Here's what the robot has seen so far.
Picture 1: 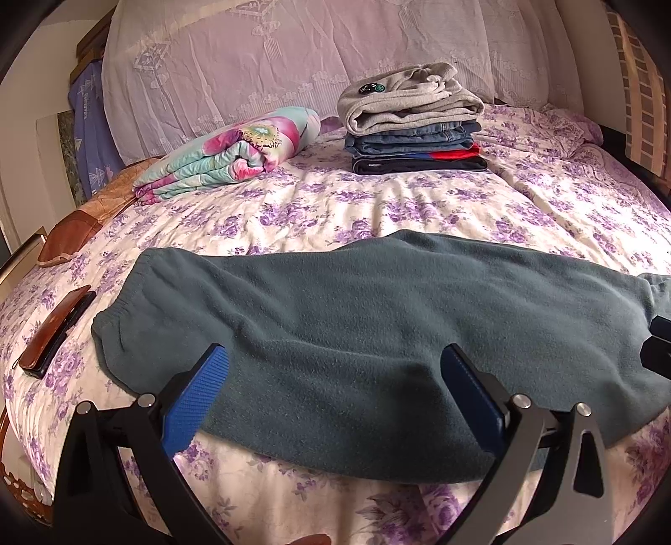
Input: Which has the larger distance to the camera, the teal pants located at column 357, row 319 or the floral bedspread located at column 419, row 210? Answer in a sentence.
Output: For the teal pants located at column 357, row 319 versus the floral bedspread located at column 419, row 210, the deeper object is the floral bedspread.
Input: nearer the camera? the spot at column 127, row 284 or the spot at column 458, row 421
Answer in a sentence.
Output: Of the spot at column 127, row 284 and the spot at column 458, row 421, nearest the camera position is the spot at column 458, row 421.
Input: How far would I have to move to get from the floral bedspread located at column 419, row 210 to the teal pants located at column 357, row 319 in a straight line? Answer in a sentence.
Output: The direct distance between the floral bedspread located at column 419, row 210 and the teal pants located at column 357, row 319 works out to 18.0 centimetres.
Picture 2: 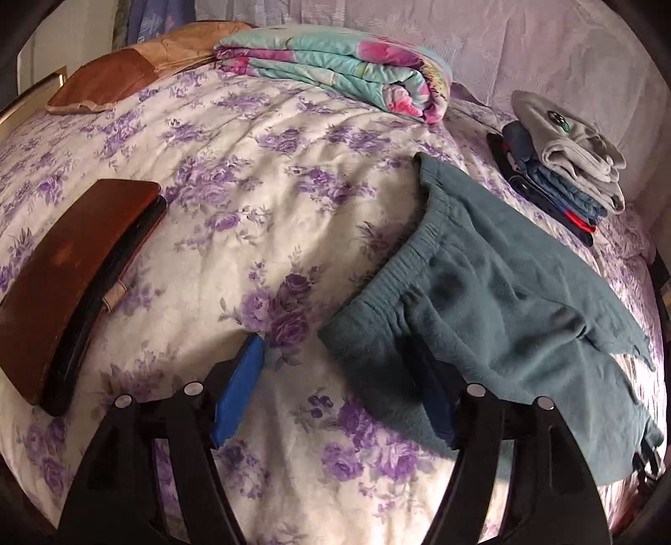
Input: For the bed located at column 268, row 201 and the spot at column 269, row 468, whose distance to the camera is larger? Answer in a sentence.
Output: Between the spot at column 269, row 468 and the bed located at column 268, row 201, the one that lies farther from the camera is the bed located at column 268, row 201.
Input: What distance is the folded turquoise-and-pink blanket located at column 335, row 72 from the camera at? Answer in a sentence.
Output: The folded turquoise-and-pink blanket located at column 335, row 72 sits 32.0 centimetres from the camera.
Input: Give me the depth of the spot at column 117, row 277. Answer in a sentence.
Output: The image puts the spot at column 117, row 277 at a depth of 10.3 centimetres.
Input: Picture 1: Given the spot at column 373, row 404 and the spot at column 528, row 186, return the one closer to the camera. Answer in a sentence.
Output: Between the spot at column 373, row 404 and the spot at column 528, row 186, the one that comes first in depth is the spot at column 373, row 404.
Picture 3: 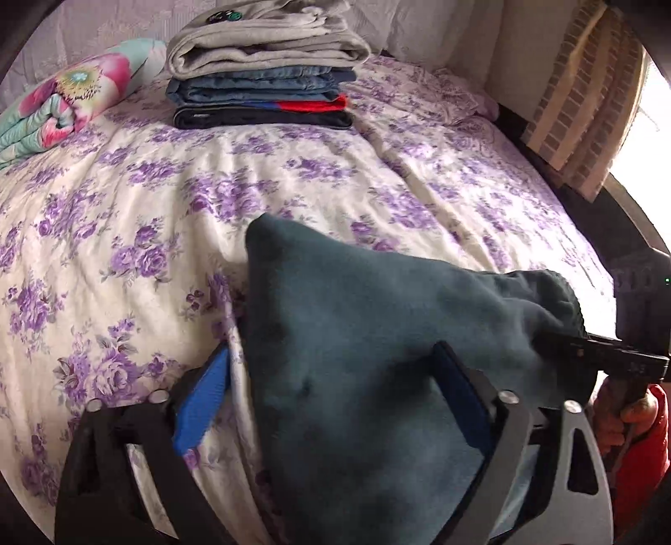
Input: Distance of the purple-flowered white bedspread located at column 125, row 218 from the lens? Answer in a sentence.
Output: The purple-flowered white bedspread located at column 125, row 218 lies at roughly 14.0 centimetres from the camera.
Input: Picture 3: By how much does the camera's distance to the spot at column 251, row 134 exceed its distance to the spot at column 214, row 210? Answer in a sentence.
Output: Measured from the camera, the spot at column 251, row 134 sits behind the spot at column 214, row 210 by 8.6 centimetres.
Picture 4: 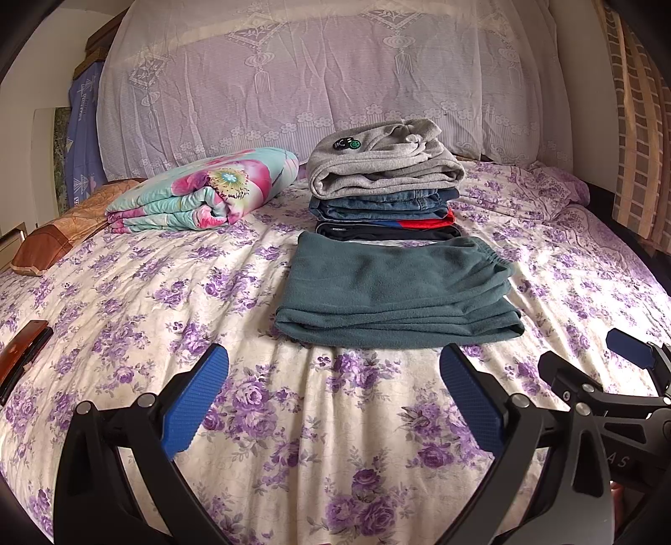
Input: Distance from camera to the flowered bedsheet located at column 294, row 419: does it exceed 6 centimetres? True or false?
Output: True.
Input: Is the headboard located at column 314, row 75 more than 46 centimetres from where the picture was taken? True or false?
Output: True.
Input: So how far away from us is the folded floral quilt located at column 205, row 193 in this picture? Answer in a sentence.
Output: The image puts the folded floral quilt located at column 205, row 193 at a depth of 42.6 centimetres.
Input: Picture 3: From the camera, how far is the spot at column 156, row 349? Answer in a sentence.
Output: The estimated depth of the spot at column 156, row 349 from the camera is 10.0 centimetres.
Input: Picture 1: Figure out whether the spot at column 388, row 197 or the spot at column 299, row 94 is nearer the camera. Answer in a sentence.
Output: Comparing the spot at column 299, row 94 with the spot at column 388, row 197, the nearer to the camera is the spot at column 388, row 197.
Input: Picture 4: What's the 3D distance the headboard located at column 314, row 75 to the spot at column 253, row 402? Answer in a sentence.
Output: A straight line from the headboard located at column 314, row 75 to the spot at column 253, row 402 would be 84.6 centimetres long.
